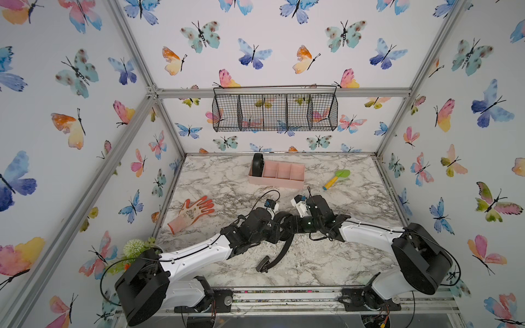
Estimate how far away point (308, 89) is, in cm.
96.3
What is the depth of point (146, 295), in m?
0.41
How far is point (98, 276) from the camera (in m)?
0.66
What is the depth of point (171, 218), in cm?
96.9
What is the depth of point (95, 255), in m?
0.67
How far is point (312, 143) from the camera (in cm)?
123.8
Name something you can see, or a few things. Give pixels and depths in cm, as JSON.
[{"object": "green yellow toy shovel", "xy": [342, 173], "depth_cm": 111.7}, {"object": "pink compartment storage tray", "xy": [279, 173], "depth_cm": 114.4}]
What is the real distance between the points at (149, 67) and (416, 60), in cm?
113.0
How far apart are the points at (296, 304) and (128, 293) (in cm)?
55.1
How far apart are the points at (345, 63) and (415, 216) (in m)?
0.79
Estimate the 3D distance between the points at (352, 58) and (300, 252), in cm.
84.4
